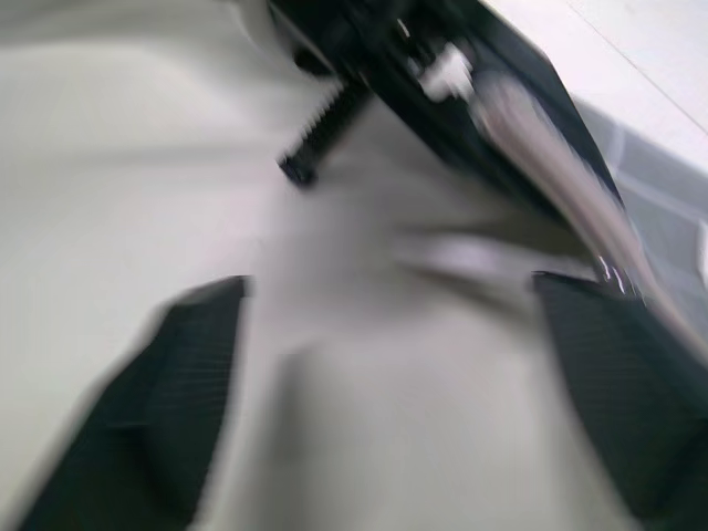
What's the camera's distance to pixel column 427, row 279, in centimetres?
Somewhere near 13.9 centimetres.

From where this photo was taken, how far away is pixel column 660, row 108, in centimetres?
Maybe 23.2 centimetres.

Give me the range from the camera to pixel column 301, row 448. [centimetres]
Close to 10.8 centimetres.

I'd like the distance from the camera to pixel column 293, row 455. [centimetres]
I'd estimate 10.7 centimetres.

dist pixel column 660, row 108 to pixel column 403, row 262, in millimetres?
They're about 195 millimetres apart.

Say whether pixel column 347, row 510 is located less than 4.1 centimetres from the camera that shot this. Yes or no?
No

